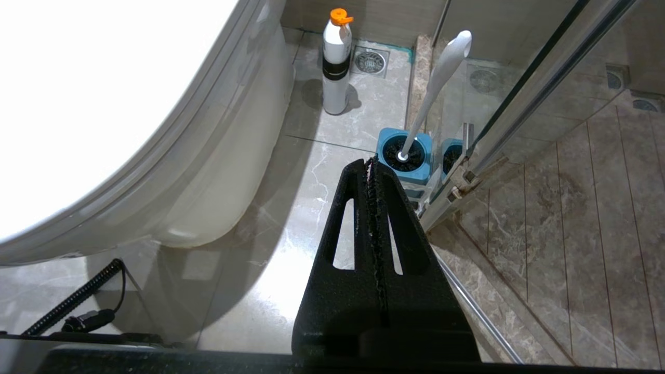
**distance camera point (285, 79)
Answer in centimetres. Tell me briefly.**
Approximately 76.5 centimetres.

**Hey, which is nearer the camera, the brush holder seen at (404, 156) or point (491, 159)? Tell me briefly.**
That would be point (491, 159).

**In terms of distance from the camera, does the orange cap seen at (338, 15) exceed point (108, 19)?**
Yes

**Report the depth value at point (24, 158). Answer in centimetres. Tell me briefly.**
It's about 28.8 centimetres away.

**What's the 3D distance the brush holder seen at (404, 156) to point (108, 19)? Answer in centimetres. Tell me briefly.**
Around 45.3 centimetres, point to point.

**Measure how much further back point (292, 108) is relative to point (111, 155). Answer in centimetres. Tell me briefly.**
Around 52.1 centimetres, I think.

